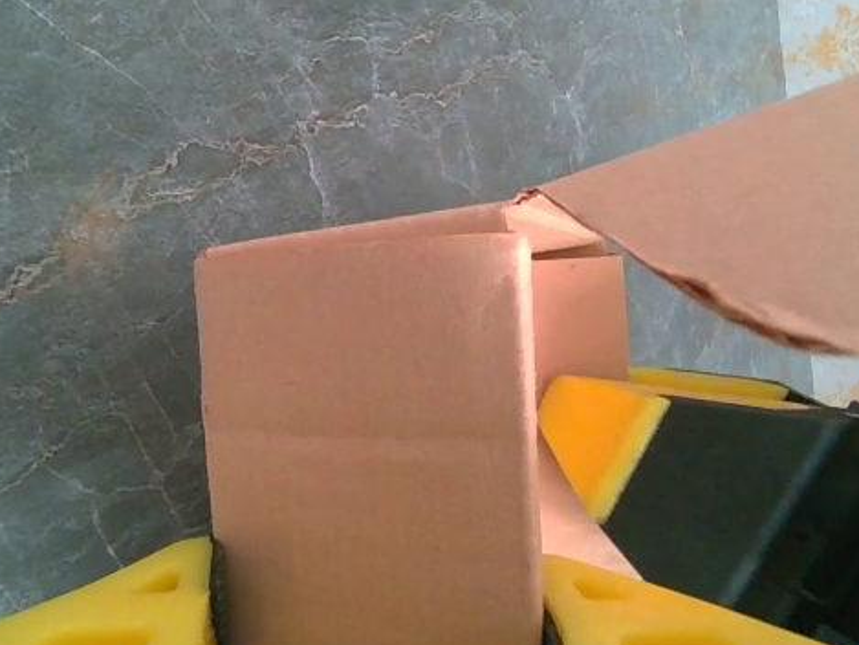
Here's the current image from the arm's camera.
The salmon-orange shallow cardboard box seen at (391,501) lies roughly 0.9 inches from the fingertips.
